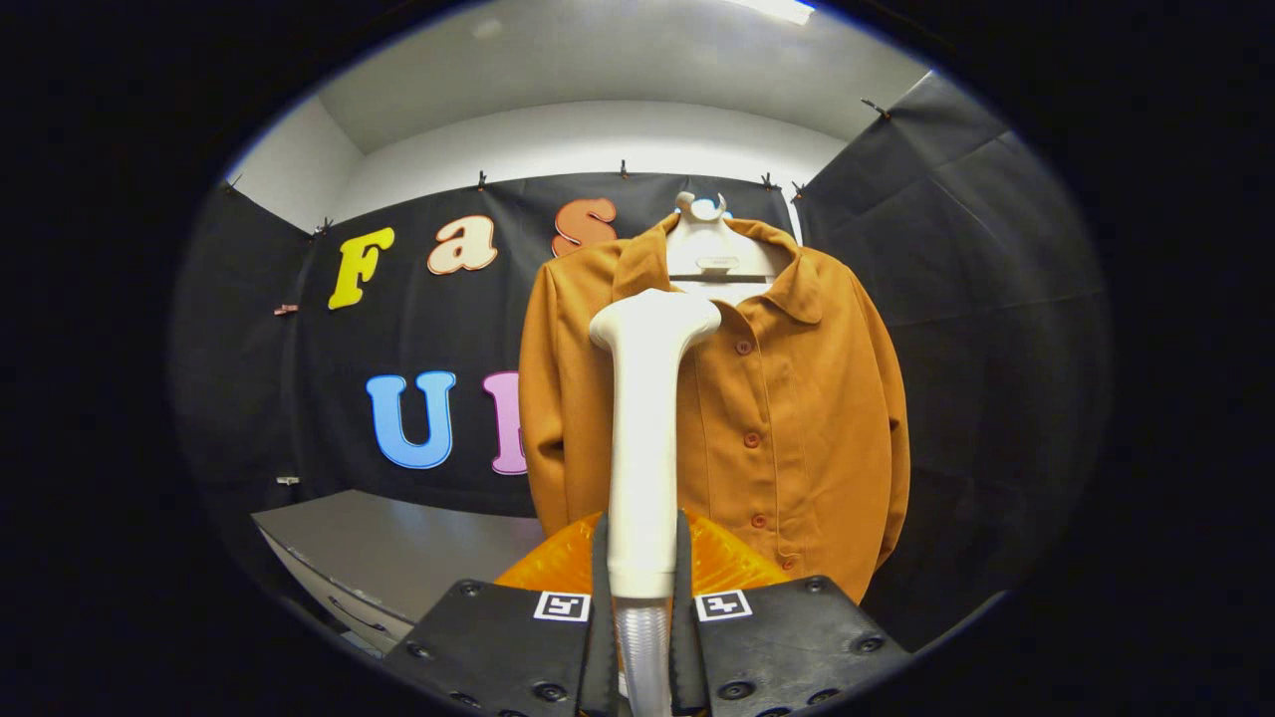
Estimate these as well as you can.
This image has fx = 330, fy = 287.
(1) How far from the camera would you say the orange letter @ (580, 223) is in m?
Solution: 0.875 m from the camera.
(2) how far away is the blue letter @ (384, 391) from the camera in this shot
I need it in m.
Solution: The camera is 0.703 m from the blue letter @ (384, 391).
